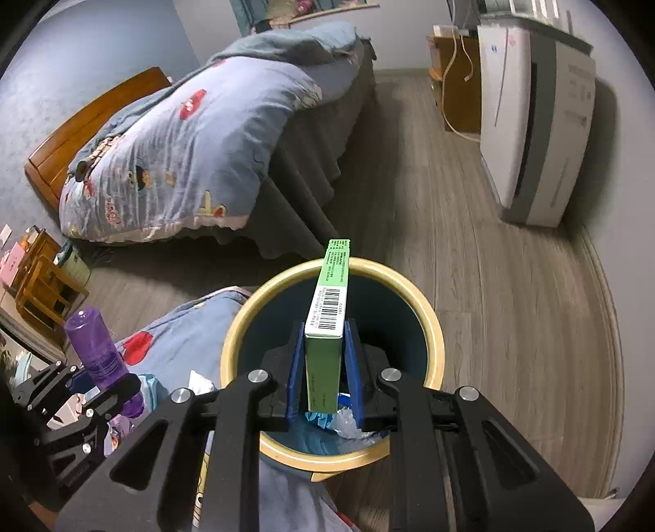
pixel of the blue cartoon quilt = 185,154
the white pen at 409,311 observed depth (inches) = Not in frame.
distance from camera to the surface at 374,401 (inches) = 3
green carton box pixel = 329,302
